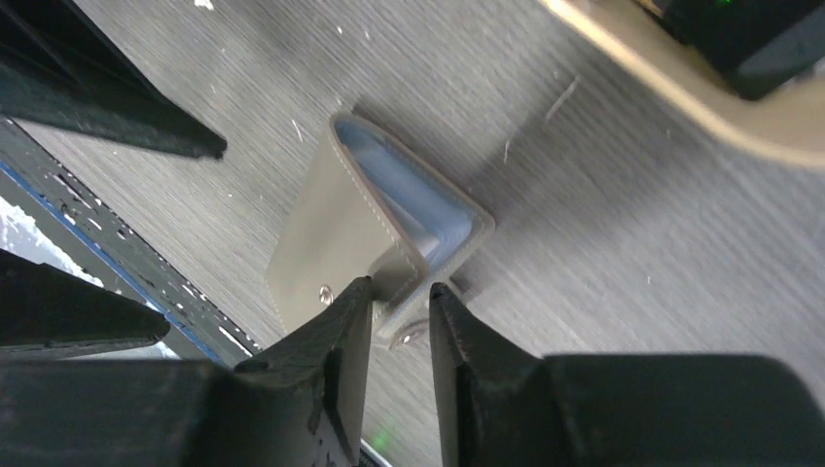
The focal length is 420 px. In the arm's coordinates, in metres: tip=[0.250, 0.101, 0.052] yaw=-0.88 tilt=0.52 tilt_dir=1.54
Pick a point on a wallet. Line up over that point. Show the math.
Wallet: at (385, 224)
Where the gripper would land: (399, 289)
Error right in the image ≈ -0.004 m
Error up in the image ≈ 0.027 m
Image right, in the arm's axes = (cos(yaw), sin(yaw)) = (cos(-0.88), sin(-0.88)) = (0.637, -0.771)
Image up, in the arm's axes = (-sin(yaw), cos(yaw)) = (0.771, 0.637)
Move = error right × image right + error up × image up = -0.004 × (0.637, -0.771) + 0.027 × (0.771, 0.637) = (0.018, 0.020) m
New position = tip + move = (0.250, 0.101) + (0.018, 0.020) = (0.268, 0.121) m
Distance to move = √(0.018² + 0.020²) = 0.027 m
Lined up to begin with (within 0.02 m)? 0.027 ≥ 0.02, so no
